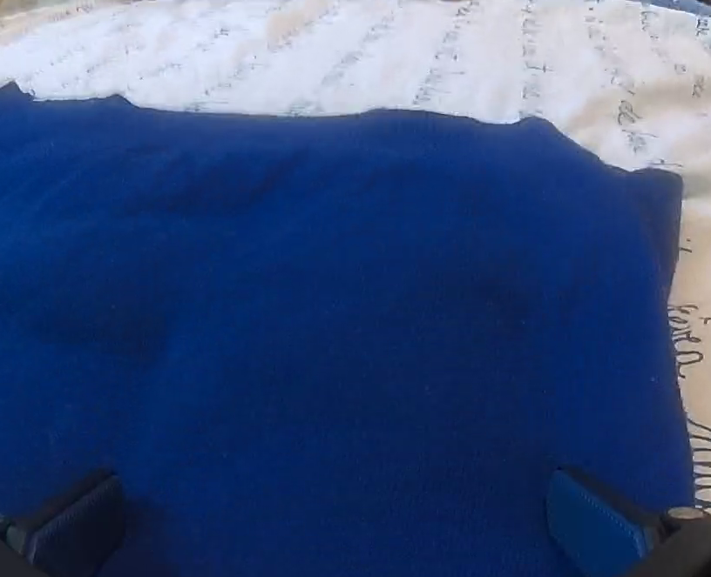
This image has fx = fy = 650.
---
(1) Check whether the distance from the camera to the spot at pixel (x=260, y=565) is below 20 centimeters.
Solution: Yes
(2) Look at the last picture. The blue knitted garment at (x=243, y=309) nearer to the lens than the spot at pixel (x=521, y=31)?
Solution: Yes
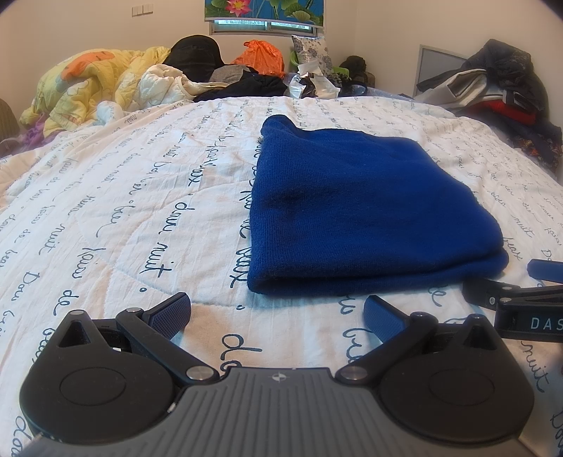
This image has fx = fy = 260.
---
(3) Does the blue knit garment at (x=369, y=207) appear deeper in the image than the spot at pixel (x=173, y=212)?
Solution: No
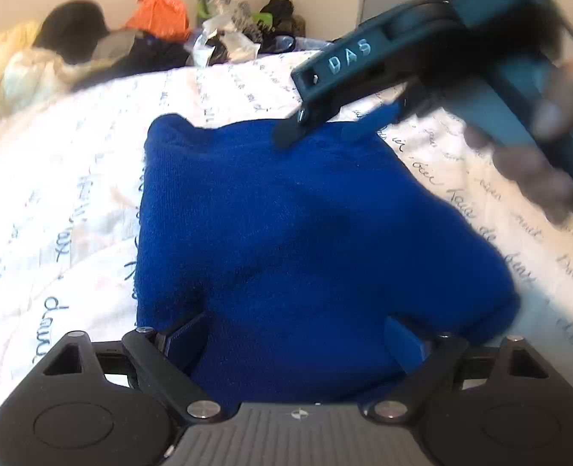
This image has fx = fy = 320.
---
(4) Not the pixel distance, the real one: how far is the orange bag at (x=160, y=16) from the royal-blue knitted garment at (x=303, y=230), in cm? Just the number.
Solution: 151.8
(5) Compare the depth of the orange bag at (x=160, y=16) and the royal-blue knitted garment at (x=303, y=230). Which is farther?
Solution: orange bag
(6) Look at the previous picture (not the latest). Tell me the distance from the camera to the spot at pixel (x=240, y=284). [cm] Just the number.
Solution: 16.4
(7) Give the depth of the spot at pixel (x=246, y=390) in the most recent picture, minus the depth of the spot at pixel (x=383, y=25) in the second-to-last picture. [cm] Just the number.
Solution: -179.4
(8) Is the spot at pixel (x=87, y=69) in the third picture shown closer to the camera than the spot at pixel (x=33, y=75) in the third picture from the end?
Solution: No
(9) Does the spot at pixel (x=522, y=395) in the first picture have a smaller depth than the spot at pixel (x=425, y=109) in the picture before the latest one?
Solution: Yes
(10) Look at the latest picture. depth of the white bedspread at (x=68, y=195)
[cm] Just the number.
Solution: 24.6
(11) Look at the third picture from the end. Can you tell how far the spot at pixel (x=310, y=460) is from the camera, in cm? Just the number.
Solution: 14.3
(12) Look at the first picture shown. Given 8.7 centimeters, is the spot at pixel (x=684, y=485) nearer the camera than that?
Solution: No
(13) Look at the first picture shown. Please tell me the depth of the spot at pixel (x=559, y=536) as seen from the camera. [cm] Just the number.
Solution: 11.8
